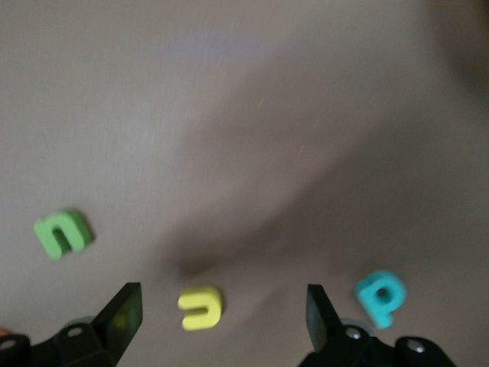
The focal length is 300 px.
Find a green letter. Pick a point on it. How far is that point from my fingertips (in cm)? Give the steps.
Where the fingertips would meet: pixel (226, 292), depth ~ 16.4 cm
Green letter: pixel (63, 233), depth ~ 17.2 cm
Forward = object depth - fingertip depth = 17.2 - 16.4 = 0.8 cm
Right of the fingertips ~ -9.7 cm
Down from the fingertips ~ -3.1 cm
Distance = sqrt(forward**2 + right**2 + down**2) = sqrt(0.8**2 + (-9.7)**2 + (-3.1)**2) = 10.2 cm
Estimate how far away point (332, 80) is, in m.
0.159
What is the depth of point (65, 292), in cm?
18.3
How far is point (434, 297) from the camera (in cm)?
18.4
